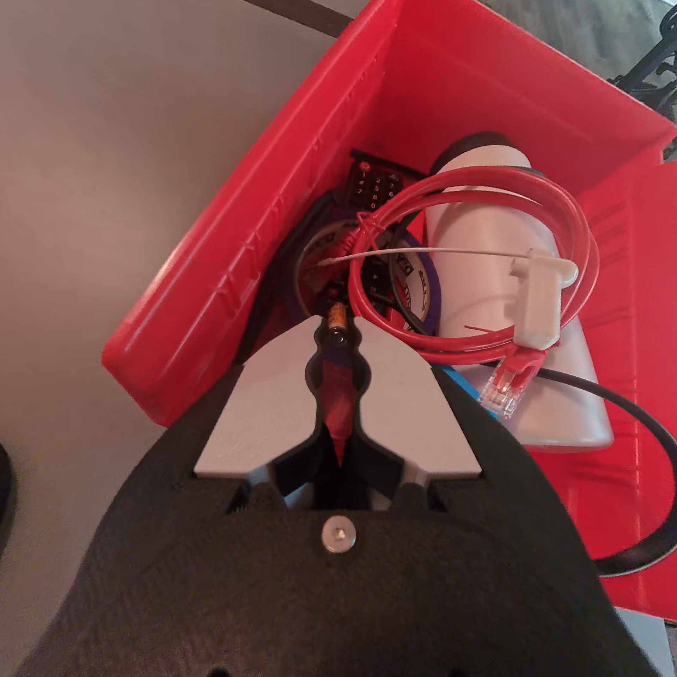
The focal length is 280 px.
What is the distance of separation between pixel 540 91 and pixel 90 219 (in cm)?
31.6

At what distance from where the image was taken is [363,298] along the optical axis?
0.141 m

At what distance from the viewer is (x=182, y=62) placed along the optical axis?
0.241 meters

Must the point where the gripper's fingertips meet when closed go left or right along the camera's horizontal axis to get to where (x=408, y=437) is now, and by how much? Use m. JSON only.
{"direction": "right", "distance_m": 0.018}

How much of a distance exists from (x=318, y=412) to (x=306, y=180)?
0.127m

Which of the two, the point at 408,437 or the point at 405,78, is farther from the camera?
the point at 405,78

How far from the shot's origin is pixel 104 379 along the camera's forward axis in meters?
0.157

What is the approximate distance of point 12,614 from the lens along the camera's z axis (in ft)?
0.402

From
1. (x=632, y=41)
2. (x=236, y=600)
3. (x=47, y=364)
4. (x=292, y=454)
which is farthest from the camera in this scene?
(x=632, y=41)

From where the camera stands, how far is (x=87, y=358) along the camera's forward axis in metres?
0.159

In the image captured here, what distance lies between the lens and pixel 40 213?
0.578 ft

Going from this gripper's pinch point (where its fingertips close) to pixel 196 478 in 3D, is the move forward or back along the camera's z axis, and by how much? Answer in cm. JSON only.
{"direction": "back", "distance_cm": 8.2}

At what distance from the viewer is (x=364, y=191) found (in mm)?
214

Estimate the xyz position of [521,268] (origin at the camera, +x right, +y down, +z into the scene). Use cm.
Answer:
(7.8, -3.0, 12.1)

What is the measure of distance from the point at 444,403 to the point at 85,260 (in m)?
0.218

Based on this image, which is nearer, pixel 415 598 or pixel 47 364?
pixel 415 598

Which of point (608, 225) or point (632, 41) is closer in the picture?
point (608, 225)

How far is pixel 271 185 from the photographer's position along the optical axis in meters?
0.117

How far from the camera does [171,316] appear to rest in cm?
8.7

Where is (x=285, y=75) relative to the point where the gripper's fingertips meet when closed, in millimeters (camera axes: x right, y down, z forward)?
(-50, -238, 122)

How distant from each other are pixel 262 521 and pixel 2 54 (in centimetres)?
36.0

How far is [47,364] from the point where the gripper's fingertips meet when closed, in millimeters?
159

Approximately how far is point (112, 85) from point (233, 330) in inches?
9.48

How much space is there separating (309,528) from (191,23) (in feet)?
1.314

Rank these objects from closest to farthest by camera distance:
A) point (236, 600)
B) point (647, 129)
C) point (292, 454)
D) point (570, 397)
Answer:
1. point (236, 600)
2. point (292, 454)
3. point (570, 397)
4. point (647, 129)

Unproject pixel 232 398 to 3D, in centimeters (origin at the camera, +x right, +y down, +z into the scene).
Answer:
(-3.1, 1.7, 8.3)

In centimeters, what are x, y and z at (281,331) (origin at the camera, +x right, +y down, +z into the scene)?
(-3.6, -0.4, 18.1)
